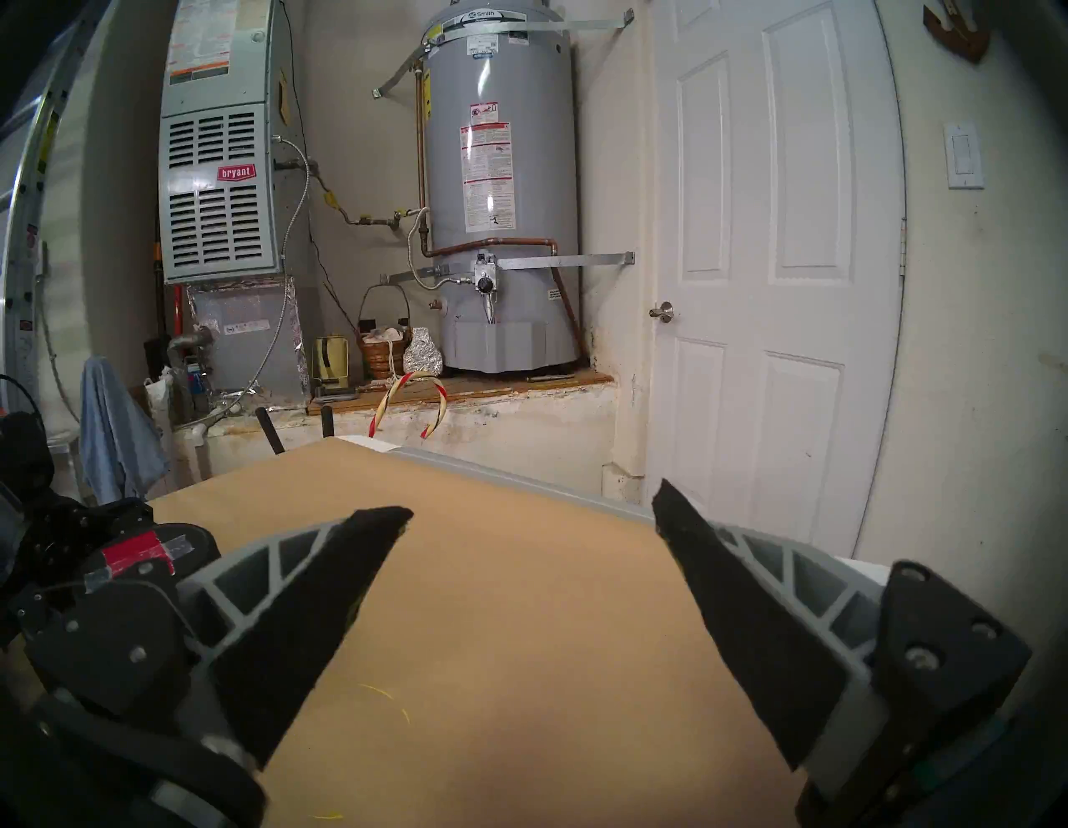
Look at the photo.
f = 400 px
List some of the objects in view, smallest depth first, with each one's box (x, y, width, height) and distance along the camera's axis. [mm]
1. white door: [647, 0, 257, 556]; 881 mm
2. gray water heater: [422, 0, 157, 373]; 1373 mm
3. yellow container: [315, 335, 34, 54]; 1451 mm
4. wicker basket: [358, 284, 54, 95]; 1576 mm
5. silver foil object: [403, 327, 40, 49]; 1639 mm

